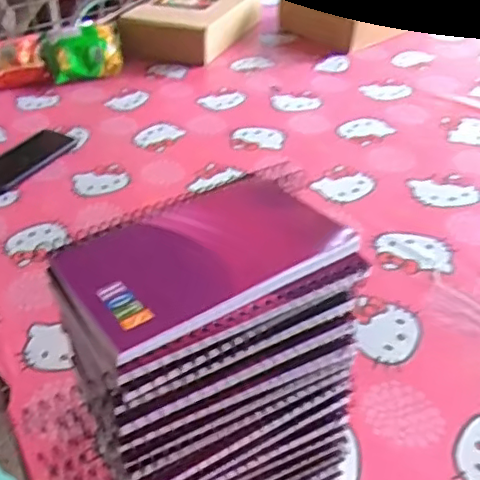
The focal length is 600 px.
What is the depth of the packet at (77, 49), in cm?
114.2
